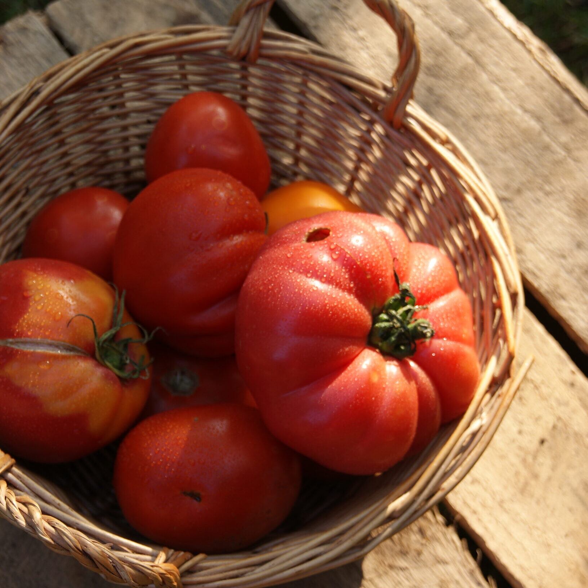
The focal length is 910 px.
The real-world width of the tomato calyx @ [119, 347] is close to 0.04 m.
The distance from the camera to the red tomato @ [354, 340] is 0.39 m.
From the tomato calyx @ [119, 347] to the orange-yellow tomato @ [302, 202] it is 0.13 m.
The estimated width of the red tomato @ [354, 340] is 0.11 m.
